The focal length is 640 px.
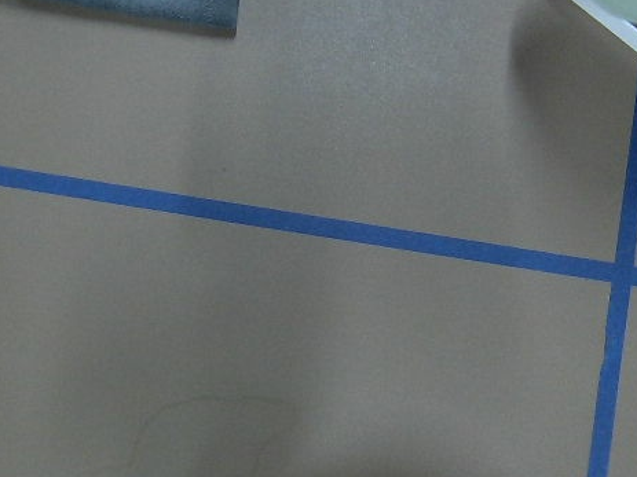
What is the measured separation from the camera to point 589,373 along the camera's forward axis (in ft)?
1.043

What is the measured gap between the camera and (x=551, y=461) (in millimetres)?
316

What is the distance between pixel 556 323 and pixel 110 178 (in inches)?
9.34

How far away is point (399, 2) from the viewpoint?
328 millimetres

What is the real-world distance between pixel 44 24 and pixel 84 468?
0.744 ft

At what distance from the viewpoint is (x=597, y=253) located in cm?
32.1

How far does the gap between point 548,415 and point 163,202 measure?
0.221 m

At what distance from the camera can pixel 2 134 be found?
1.071 ft

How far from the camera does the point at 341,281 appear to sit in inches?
12.66

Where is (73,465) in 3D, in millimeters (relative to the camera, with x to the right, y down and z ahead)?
(-121, 112, 318)

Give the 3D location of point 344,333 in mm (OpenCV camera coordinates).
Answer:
(13, 48, 320)

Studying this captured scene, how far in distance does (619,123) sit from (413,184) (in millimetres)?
111

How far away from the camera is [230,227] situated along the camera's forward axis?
32.3 centimetres

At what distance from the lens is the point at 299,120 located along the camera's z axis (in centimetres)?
32.6

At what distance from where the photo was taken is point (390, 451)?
1.040 feet

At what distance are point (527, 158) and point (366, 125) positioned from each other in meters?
0.084

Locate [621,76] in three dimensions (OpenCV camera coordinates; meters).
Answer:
(0.157, -0.084, 0.325)

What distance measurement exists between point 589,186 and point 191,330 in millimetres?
215
